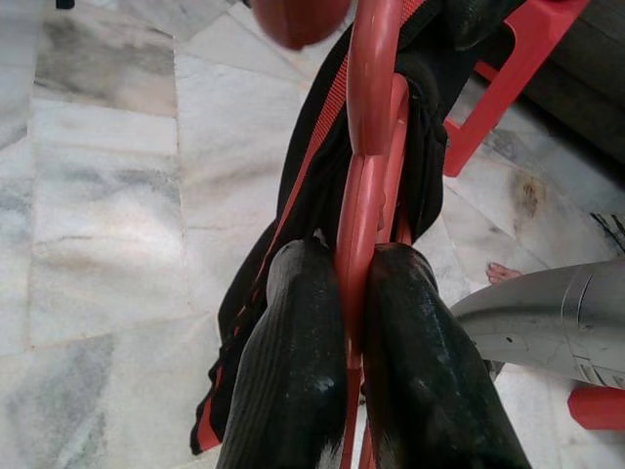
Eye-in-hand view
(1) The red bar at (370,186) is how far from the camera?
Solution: It's about 3.1 inches away.
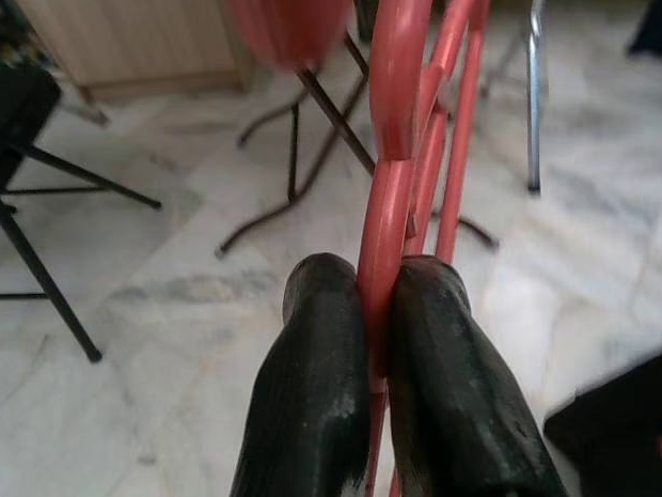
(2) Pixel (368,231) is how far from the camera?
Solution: It's about 3.3 inches away.
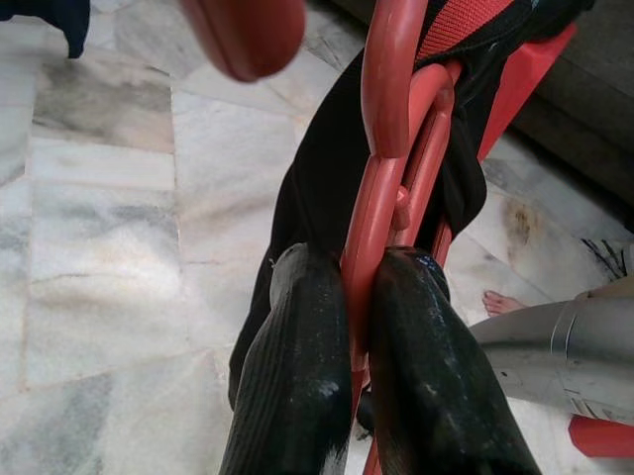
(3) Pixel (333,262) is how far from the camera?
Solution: It's about 3.1 inches away.
